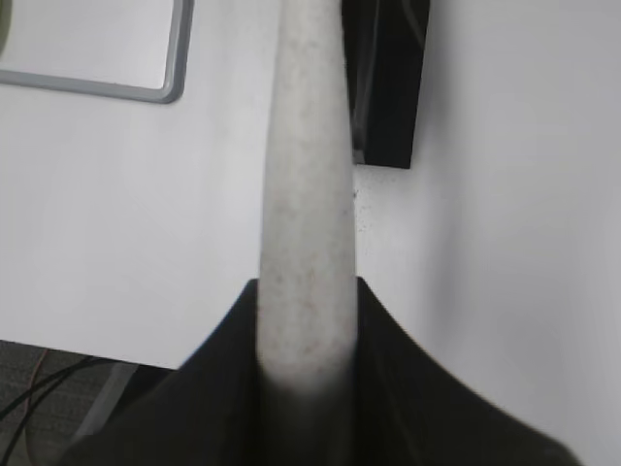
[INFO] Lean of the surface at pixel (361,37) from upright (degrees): 36
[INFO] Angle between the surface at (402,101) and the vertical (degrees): 85
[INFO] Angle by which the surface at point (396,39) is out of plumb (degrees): 4
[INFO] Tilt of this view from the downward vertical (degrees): 10
